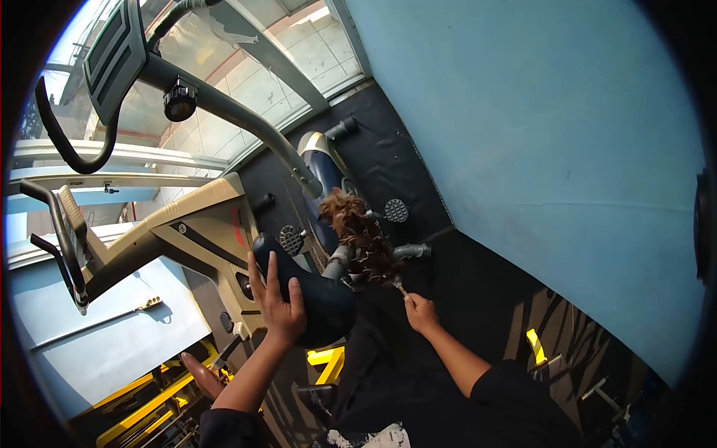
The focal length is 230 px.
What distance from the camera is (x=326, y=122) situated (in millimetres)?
1206

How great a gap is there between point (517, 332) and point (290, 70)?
1.992 meters

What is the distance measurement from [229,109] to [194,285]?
1813mm

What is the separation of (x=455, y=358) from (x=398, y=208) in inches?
28.69

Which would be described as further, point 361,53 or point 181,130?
point 181,130

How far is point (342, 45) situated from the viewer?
1111 mm

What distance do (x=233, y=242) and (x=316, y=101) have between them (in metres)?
0.858

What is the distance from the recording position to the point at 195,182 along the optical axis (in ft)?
3.799

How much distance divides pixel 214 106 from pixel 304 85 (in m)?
0.703

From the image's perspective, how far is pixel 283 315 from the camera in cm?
34.7

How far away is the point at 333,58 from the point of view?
1145 millimetres

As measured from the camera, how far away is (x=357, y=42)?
2.573ft

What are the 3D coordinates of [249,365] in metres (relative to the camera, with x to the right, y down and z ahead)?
(-0.189, 0.237, 0.309)

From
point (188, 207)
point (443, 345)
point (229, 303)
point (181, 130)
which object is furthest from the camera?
point (181, 130)

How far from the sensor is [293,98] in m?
1.225

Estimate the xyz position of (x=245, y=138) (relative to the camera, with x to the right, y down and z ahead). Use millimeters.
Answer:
(-752, -575, 1296)

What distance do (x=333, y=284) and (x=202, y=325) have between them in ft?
6.057

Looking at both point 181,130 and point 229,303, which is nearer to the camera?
point 229,303

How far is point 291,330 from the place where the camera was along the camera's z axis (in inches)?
13.80

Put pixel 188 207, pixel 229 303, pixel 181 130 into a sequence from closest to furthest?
pixel 188 207
pixel 229 303
pixel 181 130

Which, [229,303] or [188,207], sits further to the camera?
[229,303]

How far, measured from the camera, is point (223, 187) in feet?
3.480

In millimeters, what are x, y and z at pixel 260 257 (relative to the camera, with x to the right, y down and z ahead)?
(-179, 55, 384)
